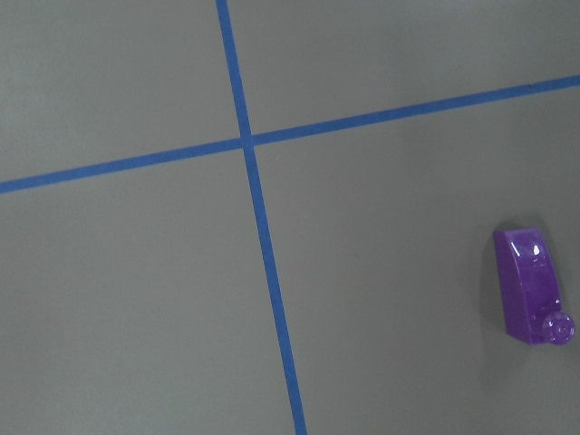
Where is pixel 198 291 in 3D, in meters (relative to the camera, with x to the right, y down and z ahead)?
(-0.083, 0.064, 0.381)

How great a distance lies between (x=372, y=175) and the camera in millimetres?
385

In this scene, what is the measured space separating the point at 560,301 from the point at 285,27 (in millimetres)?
337

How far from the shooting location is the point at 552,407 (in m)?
0.381

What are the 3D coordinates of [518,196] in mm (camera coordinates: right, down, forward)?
(210, -22, 387)

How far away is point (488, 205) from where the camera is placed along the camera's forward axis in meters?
0.386

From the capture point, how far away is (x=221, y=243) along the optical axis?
1.254 ft

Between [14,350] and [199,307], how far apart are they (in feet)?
0.560

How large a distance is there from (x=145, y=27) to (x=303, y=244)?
0.246 m

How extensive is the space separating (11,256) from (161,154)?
0.164 metres

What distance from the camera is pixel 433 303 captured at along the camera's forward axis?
0.383 metres

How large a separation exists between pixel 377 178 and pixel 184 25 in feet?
0.741

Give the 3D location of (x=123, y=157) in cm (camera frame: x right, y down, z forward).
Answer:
(-15.2, -5.7, 38.4)

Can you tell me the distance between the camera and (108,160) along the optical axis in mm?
384

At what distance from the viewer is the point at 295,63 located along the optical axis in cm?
38.8

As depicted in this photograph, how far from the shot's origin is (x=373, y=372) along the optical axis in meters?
0.380

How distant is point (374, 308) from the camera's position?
1.253 ft

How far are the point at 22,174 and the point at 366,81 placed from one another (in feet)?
1.069
